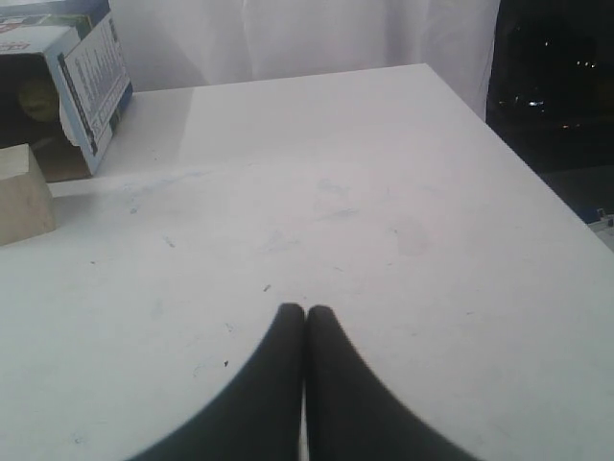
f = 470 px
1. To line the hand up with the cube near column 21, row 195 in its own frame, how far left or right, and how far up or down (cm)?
24.7 left and 6.2 down
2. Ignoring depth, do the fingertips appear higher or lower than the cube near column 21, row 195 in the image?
lower
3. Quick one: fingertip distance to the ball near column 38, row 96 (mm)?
443
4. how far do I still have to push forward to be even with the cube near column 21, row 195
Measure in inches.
11.9
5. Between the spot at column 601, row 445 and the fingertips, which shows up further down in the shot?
the spot at column 601, row 445
